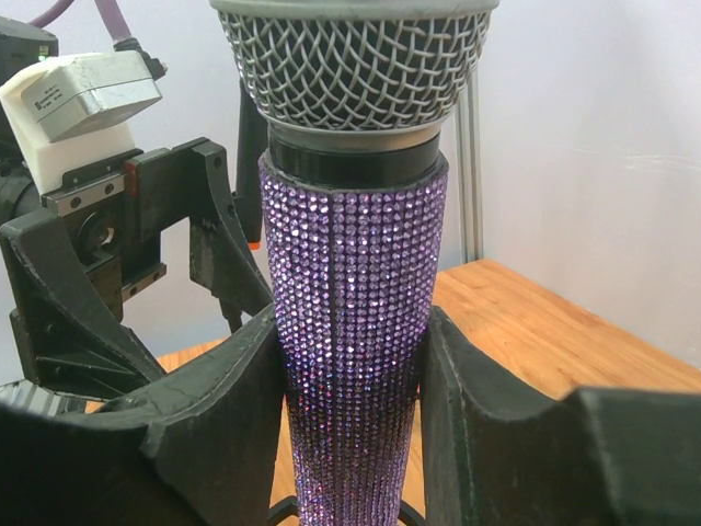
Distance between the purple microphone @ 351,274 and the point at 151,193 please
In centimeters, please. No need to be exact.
21

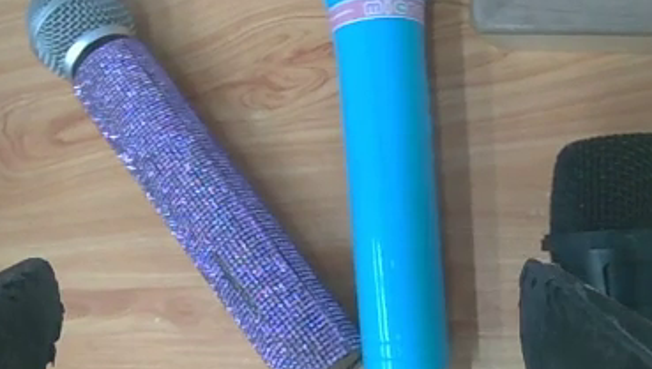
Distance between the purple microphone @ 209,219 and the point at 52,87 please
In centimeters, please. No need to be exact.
17

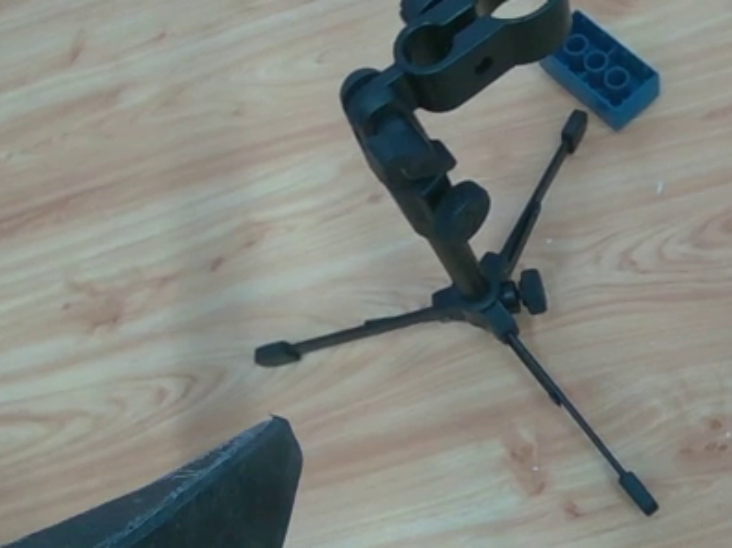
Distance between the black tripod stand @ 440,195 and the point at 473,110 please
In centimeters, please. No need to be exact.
21

